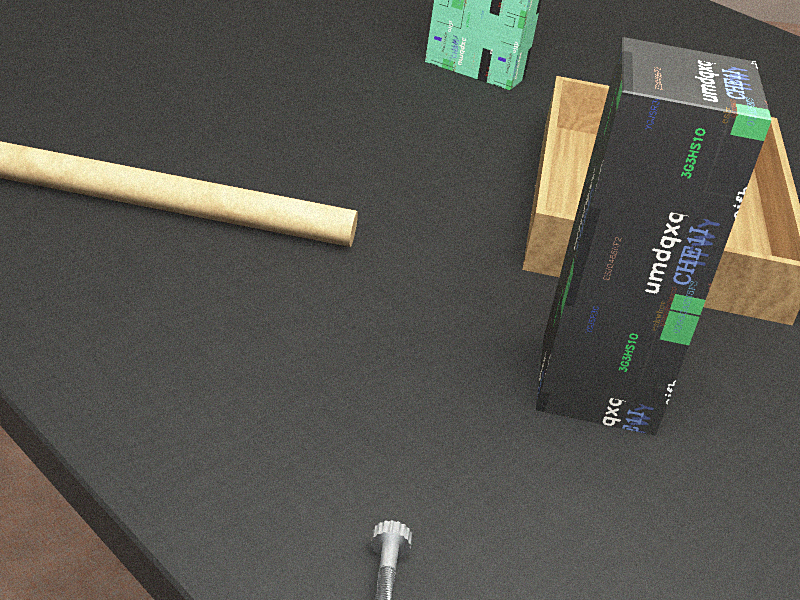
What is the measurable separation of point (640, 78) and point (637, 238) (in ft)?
0.26

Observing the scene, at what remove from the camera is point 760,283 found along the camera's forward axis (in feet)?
2.28

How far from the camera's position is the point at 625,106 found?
491 mm

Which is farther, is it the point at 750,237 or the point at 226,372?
the point at 750,237

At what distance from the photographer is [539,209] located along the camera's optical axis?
699mm

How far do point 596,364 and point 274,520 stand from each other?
19.5 cm

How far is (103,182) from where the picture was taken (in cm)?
71.0

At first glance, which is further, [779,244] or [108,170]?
[779,244]

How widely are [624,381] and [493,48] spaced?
457 millimetres

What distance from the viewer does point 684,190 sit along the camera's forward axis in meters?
0.51

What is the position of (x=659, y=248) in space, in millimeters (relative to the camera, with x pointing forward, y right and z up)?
(530, 131, 26)

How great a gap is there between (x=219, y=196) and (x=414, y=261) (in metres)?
0.14

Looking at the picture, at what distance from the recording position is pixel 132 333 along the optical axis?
0.61 meters

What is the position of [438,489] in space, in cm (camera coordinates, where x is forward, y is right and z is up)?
(54.5, 2.0, -9.8)

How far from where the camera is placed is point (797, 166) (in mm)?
907

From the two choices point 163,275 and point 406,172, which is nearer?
point 163,275

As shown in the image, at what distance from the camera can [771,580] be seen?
1.715 feet
